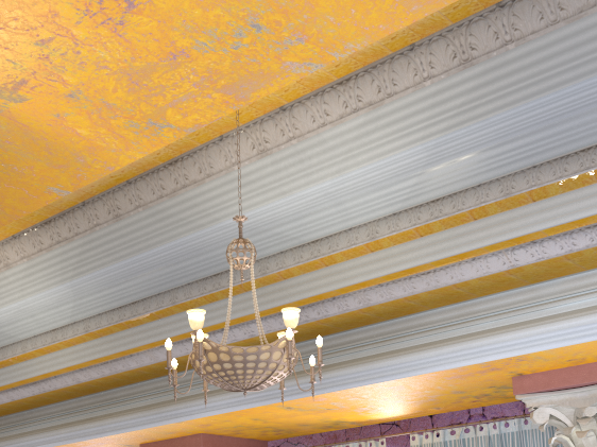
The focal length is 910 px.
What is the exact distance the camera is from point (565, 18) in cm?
546

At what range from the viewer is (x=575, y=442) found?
7128mm

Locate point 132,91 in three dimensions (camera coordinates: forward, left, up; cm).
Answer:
(298, 52, 39)

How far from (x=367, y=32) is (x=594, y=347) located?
444 centimetres

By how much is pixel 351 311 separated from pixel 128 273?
85.3 inches

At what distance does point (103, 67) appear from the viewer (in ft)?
9.33

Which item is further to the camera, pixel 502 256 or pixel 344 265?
pixel 344 265

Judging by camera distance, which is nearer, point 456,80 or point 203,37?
point 203,37

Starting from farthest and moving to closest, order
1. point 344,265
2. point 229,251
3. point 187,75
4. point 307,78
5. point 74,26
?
1. point 344,265
2. point 307,78
3. point 229,251
4. point 187,75
5. point 74,26

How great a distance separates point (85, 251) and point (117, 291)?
533 mm

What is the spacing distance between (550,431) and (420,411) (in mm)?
1338

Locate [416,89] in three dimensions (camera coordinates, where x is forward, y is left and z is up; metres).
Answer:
(6.07, -0.75, 0.81)

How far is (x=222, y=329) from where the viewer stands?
8090 mm

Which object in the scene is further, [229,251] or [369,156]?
[369,156]

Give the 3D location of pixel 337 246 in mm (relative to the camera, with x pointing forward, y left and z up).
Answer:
(7007, -294, -184)

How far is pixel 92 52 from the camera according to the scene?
2.77m

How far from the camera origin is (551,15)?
550cm

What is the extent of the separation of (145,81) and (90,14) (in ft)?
1.16

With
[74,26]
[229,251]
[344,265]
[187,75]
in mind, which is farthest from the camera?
[344,265]

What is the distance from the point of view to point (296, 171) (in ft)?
22.1

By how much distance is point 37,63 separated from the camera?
2810 mm

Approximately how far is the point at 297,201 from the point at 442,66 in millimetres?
1562

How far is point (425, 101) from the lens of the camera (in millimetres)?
6058
